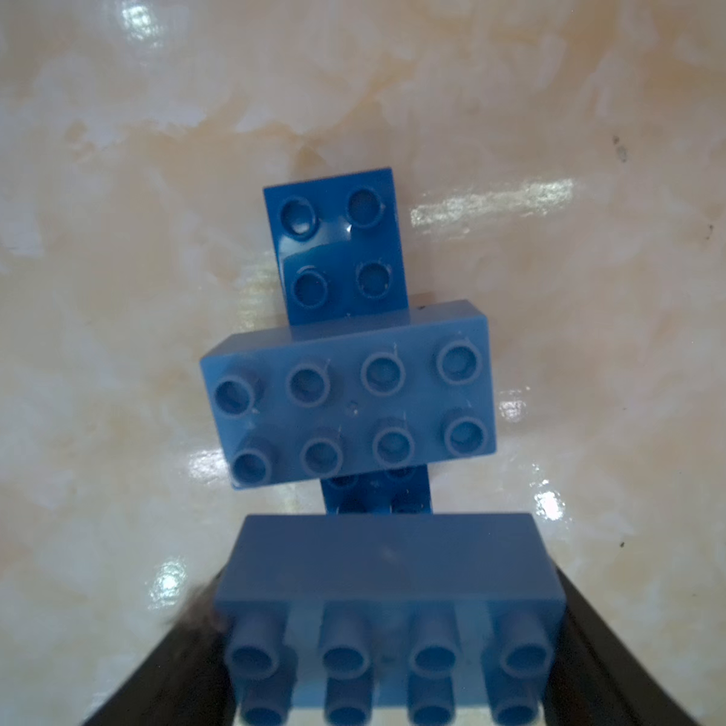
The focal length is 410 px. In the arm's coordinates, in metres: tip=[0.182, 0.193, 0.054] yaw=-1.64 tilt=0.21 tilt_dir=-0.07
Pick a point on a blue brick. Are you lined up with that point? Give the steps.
Blue brick: pixel (363, 394)
Going straight down, the gripper lands at: (386, 474)
Error right in the picture ~ -0.006 m
Error up in the picture ~ 0.042 m
Picture right, in the arm's axes = (cos(yaw), sin(yaw)) = (cos(-1.64), sin(-1.64)) = (-0.069, -0.998)
Picture up, in the arm's axes = (-sin(yaw), cos(yaw)) = (0.998, -0.069)
Move = error right * picture right + error up * picture up = -0.006 * (-0.069, -0.998) + 0.042 * (0.998, -0.069) = (0.042, 0.003) m
New position = tip + move = (0.182, 0.193) + (0.042, 0.003) = (0.224, 0.196) m
Length of the move = sqrt(0.042**2 + 0.003**2) = 0.042 m
Lined up (within 0.02 m)? 0.042 >= 0.02, so no
